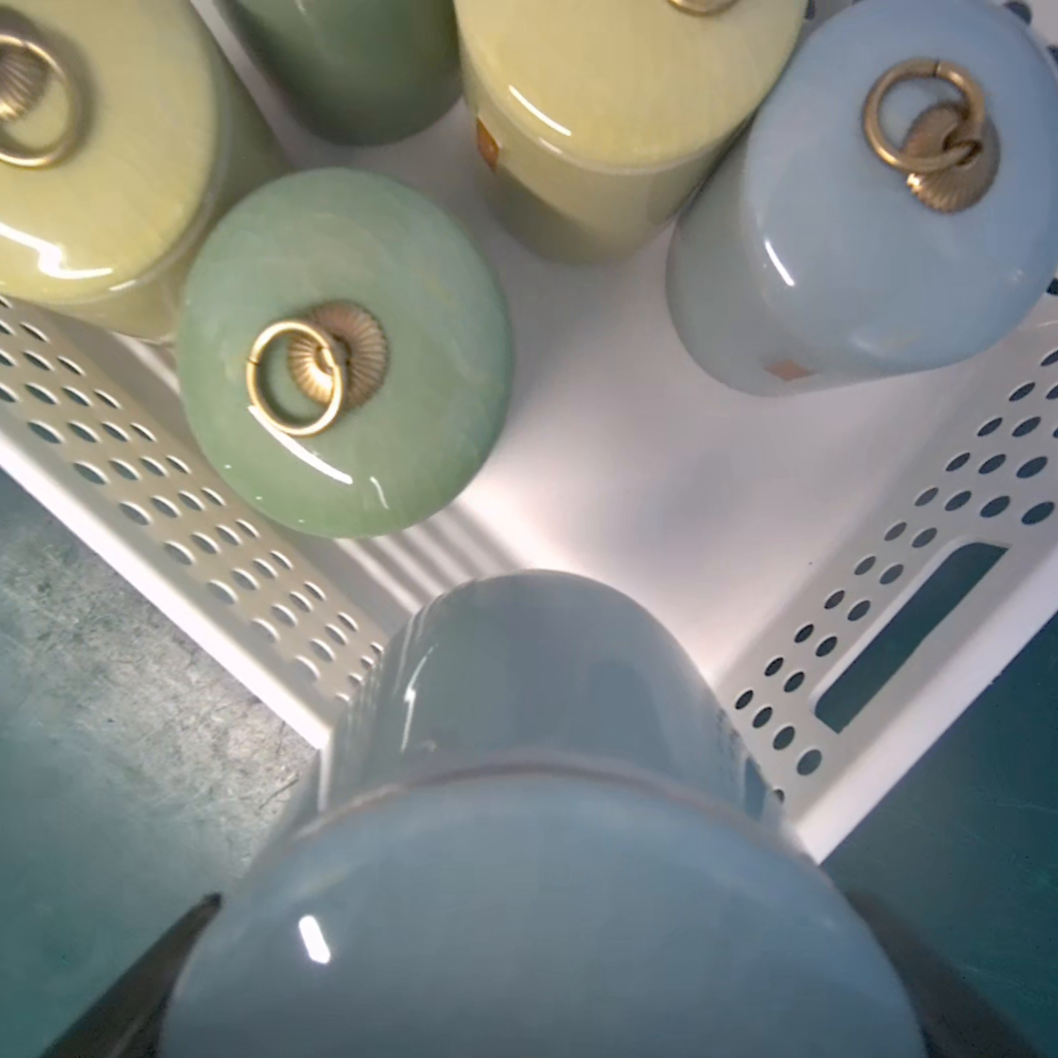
[INFO] the green canister near (x=342, y=346) grasp width: 7.6 centimetres
[INFO] d(the green canister near (x=342, y=346), the yellow canister near (x=616, y=93)): 8.2 centimetres
